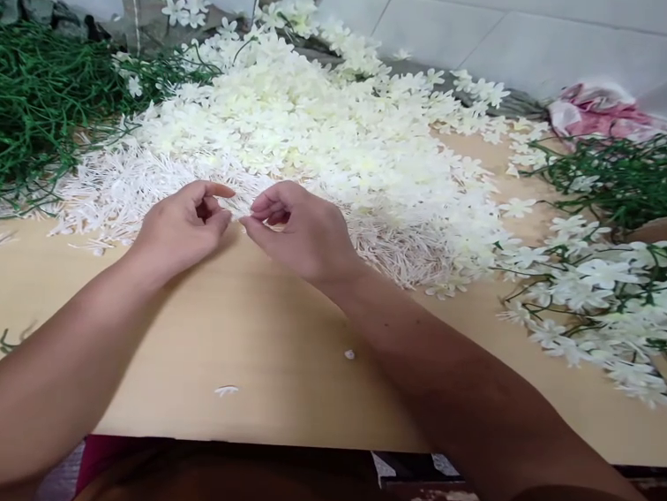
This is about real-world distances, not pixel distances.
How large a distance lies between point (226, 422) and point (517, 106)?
0.684 m

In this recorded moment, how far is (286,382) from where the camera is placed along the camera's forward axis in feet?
0.755

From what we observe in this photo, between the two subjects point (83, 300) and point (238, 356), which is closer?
point (83, 300)

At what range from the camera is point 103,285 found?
0.153 metres

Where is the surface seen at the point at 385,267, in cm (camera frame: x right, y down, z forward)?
(5.1, 2.4, 32.1)

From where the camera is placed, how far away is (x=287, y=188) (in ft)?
0.673

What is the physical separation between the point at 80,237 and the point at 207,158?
0.562 feet

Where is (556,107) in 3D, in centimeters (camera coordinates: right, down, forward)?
(32.9, -29.3, 56.6)

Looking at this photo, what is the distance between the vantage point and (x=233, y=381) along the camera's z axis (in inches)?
8.39

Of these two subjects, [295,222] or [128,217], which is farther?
[128,217]

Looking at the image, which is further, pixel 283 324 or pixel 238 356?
pixel 283 324

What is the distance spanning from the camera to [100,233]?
0.706 ft

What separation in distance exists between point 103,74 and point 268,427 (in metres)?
0.517

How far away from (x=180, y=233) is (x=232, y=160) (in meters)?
0.159

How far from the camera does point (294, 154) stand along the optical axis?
34.0 centimetres

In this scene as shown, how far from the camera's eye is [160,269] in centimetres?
17.2

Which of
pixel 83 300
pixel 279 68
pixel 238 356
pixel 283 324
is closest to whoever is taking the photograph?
pixel 83 300

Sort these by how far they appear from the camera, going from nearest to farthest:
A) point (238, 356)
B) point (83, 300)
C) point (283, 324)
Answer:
point (83, 300) < point (238, 356) < point (283, 324)

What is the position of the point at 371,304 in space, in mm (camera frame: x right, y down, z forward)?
(25, 50, 213)

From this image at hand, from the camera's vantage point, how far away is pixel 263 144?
311mm

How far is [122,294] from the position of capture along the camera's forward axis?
0.511 feet

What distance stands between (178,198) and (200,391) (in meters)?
0.204

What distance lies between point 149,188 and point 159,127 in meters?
0.092
